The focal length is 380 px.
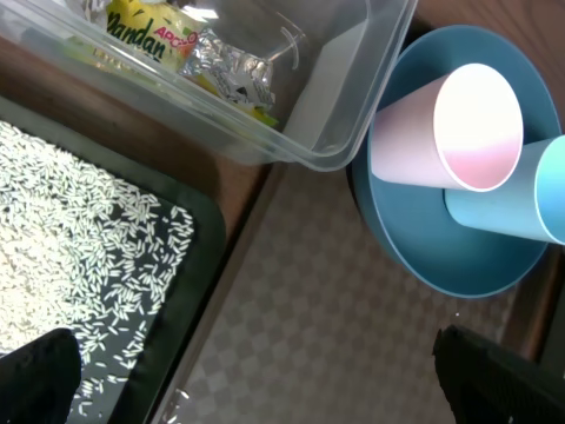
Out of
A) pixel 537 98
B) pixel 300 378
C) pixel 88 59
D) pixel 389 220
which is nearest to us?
pixel 88 59

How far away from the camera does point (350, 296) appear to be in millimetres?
304

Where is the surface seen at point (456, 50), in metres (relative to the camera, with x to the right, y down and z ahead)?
(0.136, -0.127, 0.309)

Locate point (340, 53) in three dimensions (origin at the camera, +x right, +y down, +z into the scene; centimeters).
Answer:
(3.7, -10.2, 25.0)

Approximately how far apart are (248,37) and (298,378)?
25.0cm

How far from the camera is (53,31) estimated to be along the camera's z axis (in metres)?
0.14

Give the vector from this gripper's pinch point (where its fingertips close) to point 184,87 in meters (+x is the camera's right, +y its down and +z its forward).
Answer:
(-0.033, -0.085, 0.061)

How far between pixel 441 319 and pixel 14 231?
1.094 ft

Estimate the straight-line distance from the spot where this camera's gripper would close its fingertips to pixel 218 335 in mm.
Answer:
175

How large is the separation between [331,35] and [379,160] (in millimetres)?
96

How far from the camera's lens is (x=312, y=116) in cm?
24.4

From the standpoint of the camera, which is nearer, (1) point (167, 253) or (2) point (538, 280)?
(1) point (167, 253)

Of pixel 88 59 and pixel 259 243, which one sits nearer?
pixel 88 59

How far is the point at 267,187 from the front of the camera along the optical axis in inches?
10.76

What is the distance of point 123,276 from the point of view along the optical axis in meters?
0.23

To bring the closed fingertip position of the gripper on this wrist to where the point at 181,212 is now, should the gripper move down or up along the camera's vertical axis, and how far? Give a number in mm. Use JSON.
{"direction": "up", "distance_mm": 34}

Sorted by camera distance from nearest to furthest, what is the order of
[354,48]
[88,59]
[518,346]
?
[88,59] < [354,48] < [518,346]

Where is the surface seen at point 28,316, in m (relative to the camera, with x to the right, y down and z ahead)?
(-0.146, 0.060, 0.209)

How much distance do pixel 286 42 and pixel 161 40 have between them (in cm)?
9.4

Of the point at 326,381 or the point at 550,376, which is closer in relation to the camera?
the point at 550,376

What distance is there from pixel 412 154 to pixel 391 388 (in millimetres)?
194

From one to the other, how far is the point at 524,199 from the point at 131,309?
0.27 metres

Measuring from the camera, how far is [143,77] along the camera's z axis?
0.16 m

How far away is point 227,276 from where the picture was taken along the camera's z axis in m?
0.26

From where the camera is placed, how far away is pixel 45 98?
216 millimetres

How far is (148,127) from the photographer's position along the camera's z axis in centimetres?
24.2

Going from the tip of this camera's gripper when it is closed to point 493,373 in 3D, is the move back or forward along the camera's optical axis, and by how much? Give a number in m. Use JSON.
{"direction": "back", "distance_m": 0.018}
